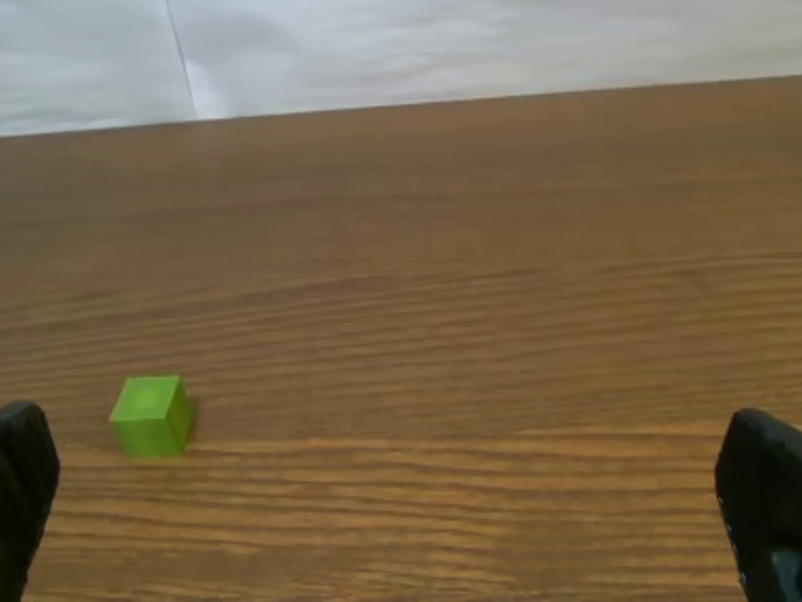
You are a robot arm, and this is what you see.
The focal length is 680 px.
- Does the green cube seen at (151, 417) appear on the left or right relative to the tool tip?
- left
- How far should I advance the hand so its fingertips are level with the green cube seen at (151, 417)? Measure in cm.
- 13.3 centimetres
